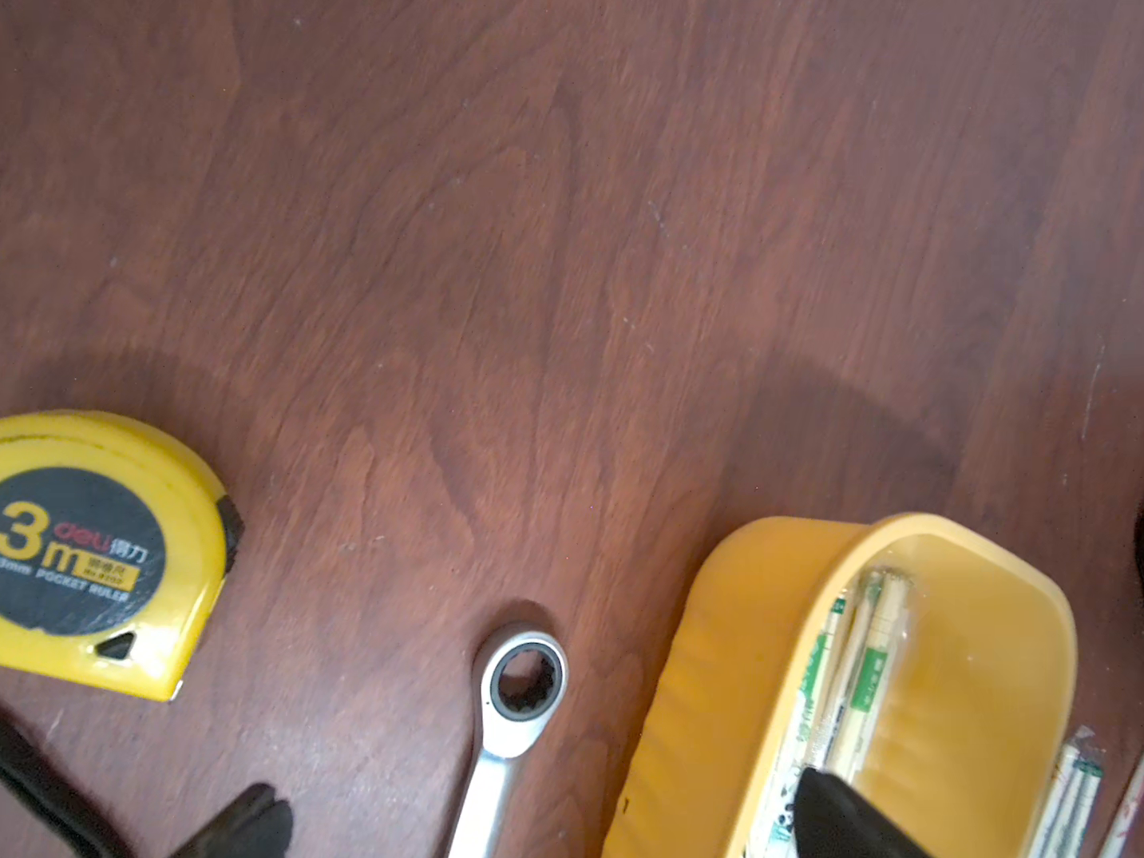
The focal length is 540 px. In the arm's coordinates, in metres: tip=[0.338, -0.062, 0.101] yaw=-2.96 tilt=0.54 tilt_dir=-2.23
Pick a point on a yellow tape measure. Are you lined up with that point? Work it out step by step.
Yellow tape measure: at (42, 554)
Where the gripper would land: (441, 618)
Offset right in the picture ≈ -0.088 m
Offset up in the picture ≈ 0.034 m
Picture right, in the arm's axes = (cos(yaw), sin(yaw)) = (cos(-2.96), sin(-2.96)) = (-0.984, -0.181)
Picture up, in the arm's axes = (-sin(yaw), cos(yaw)) = (0.181, -0.984)
Move = offset right × picture right + offset up × picture up = -0.088 × (-0.984, -0.181) + 0.034 × (0.181, -0.984) = (0.093, -0.018) m
Goal = tip + move = (0.338, -0.062) + (0.093, -0.018) = (0.431, -0.080) m
Distance to move = √(0.093² + (-0.018)²) = 0.095 m
Lined up (within 0.02 m)? 0.095 ≥ 0.02, so no
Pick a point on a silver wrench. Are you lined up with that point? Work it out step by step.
Silver wrench: at (508, 744)
Where the gripper would land: (441, 618)
Offset right in the picture ≈ 0.019 m
Offset up in the picture ≈ -0.041 m
Picture right, in the arm's axes = (cos(yaw), sin(yaw)) = (cos(-2.96), sin(-2.96)) = (-0.984, -0.181)
Picture up, in the arm's axes = (-sin(yaw), cos(yaw)) = (0.181, -0.984)
Move = offset right × picture right + offset up × picture up = 0.019 × (-0.984, -0.181) + (-0.041) × (0.181, -0.984) = (-0.026, 0.037) m
Goal = tip + move = (0.338, -0.062) + (-0.026, 0.037) = (0.312, -0.025) m
Distance to move = √((-0.026)² + 0.037²) = 0.045 m
Lined up (within 0.02 m)? 0.045 ≥ 0.02, so no
